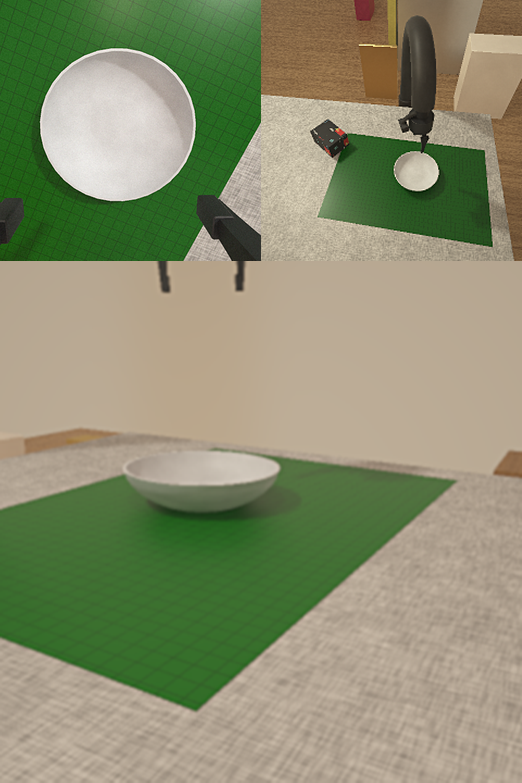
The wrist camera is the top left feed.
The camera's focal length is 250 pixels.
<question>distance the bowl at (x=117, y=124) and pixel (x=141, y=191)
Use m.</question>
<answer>0.095 metres</answer>
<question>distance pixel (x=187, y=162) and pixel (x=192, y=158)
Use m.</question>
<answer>0.010 metres</answer>
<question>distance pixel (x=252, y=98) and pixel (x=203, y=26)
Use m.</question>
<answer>0.119 metres</answer>
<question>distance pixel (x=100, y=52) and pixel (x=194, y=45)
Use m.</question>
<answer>0.131 metres</answer>
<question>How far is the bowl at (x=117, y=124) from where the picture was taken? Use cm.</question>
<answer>34.8 centimetres</answer>
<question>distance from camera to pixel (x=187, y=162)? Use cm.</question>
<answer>36.8 centimetres</answer>
